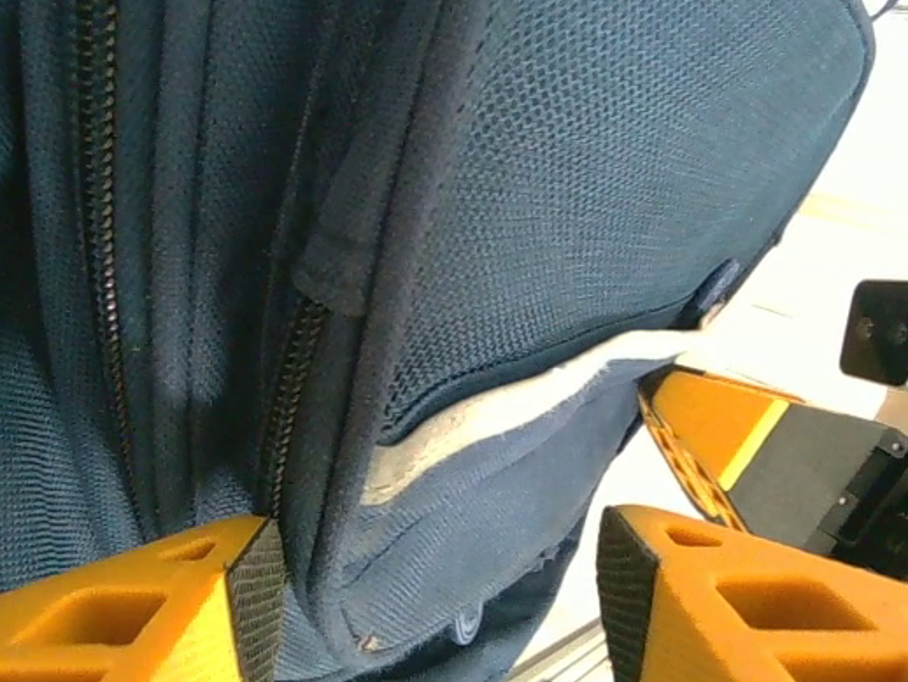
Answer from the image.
Which vertical way does the arm shift, in its camera's picture, to aim straight at the zipper @ (x=92, y=139)?
Answer: up
which way to nudge the arm for the zipper @ (x=92, y=139), left or right
Answer: left
Please estimate how far the zipper @ (x=92, y=139) lies ahead of the gripper tips along its pointing axis.
Answer: 0.3 inches
